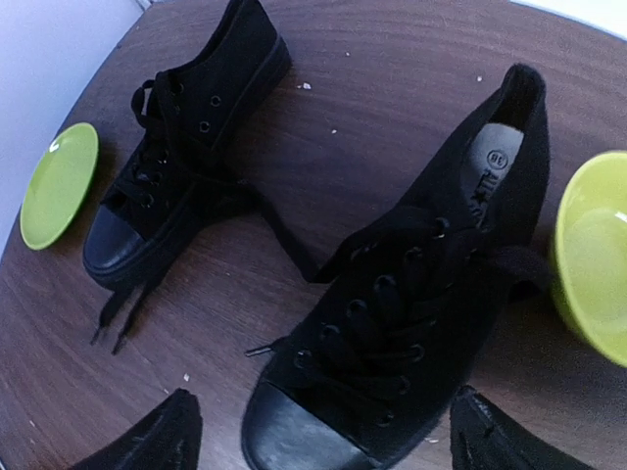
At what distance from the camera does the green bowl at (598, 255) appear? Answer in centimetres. about 15.0 centimetres
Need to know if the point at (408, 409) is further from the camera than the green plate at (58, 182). no
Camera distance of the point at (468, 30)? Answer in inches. about 9.3 inches
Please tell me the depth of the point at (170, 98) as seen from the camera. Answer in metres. about 0.197 metres
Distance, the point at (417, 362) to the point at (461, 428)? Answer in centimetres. about 4.7 centimetres
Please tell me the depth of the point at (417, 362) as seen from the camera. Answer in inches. about 5.2 inches
